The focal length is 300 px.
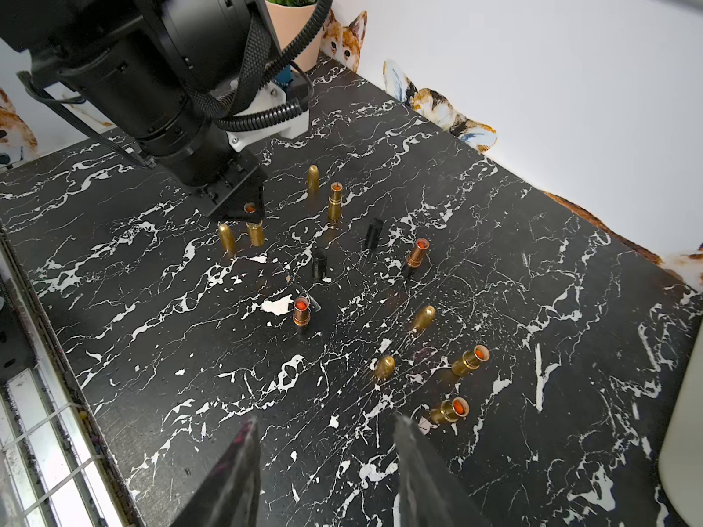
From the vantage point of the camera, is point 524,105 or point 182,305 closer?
point 182,305

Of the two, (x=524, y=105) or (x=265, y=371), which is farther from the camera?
(x=524, y=105)

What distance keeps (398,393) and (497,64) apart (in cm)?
52.1

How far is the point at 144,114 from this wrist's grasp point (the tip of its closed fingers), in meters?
0.196

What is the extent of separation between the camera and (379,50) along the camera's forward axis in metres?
0.643

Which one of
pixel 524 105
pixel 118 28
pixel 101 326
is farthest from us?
pixel 524 105

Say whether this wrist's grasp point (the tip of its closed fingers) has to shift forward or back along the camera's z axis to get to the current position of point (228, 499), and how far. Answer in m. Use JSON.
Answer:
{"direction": "back", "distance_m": 0.033}

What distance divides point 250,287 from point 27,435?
0.260 metres

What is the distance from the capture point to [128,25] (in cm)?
14.1

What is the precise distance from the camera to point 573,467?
331 millimetres

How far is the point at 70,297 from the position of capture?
347 mm

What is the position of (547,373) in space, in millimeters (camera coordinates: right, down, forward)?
(241, 127, 382)

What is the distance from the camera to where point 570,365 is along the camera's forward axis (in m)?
0.391

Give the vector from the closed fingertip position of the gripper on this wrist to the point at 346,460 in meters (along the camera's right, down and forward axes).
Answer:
(0.000, 0.139, 0.209)

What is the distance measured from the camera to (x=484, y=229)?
493mm

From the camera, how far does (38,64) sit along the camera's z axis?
139mm

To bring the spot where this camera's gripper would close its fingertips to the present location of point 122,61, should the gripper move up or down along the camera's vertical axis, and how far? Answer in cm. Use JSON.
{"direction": "up", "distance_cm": 15.1}

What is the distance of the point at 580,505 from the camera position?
0.314 metres

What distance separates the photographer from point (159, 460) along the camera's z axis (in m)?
0.280

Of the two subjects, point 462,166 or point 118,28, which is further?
point 462,166

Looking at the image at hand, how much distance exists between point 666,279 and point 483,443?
0.401 meters

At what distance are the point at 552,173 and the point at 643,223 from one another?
0.146 meters

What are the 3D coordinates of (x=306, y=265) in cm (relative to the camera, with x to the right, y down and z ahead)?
(-6.7, 0.2, 41.7)

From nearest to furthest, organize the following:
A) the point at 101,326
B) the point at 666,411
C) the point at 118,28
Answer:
the point at 118,28 → the point at 101,326 → the point at 666,411

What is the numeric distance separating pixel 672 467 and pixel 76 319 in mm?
673

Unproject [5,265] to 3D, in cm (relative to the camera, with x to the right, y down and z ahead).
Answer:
(-45.2, 0.3, 35.2)

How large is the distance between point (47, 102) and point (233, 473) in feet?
0.707
